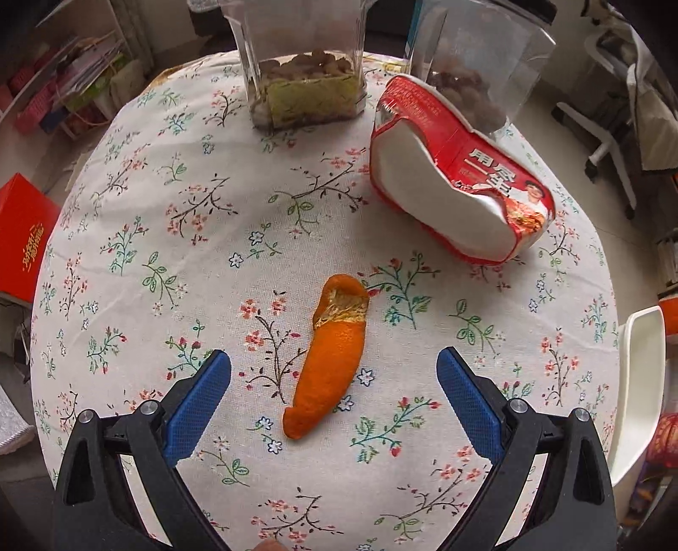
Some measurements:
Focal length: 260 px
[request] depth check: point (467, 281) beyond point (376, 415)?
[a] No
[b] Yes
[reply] b
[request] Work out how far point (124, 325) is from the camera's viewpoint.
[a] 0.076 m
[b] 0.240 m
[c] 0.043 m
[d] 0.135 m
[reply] d
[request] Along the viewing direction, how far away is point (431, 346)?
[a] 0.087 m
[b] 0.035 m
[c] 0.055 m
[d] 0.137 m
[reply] d
